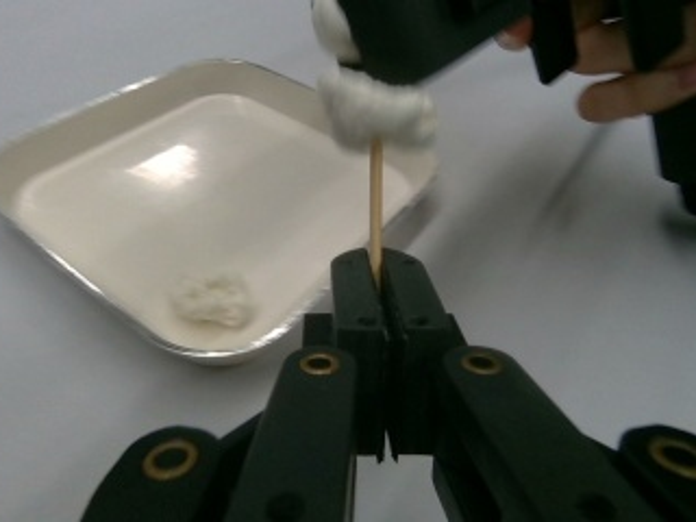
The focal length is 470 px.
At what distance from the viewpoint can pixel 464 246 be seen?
0.203 m

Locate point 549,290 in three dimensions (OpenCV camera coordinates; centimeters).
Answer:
(8.0, 1.2, 19.2)

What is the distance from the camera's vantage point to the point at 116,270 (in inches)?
6.77

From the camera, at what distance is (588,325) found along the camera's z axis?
0.182 metres

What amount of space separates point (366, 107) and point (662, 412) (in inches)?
5.80

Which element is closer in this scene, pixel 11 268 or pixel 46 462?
pixel 46 462

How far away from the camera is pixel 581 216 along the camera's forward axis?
22.6 cm

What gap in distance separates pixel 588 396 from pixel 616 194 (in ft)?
0.405

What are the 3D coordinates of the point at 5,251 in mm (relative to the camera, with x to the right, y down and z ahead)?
(-132, -4, 174)

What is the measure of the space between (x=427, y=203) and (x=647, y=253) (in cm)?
9.7

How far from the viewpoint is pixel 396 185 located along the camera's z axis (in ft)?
0.729

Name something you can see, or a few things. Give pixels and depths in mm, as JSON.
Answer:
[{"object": "steel tray", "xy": [61, 146], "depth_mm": 205}]

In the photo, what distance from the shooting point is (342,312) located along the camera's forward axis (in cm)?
8.0

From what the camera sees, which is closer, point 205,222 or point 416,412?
point 416,412

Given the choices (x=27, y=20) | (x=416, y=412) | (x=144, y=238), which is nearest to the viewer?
(x=416, y=412)

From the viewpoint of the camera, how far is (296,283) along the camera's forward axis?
0.580 feet

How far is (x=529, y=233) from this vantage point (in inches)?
8.40

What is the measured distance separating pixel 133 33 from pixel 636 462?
0.356 m
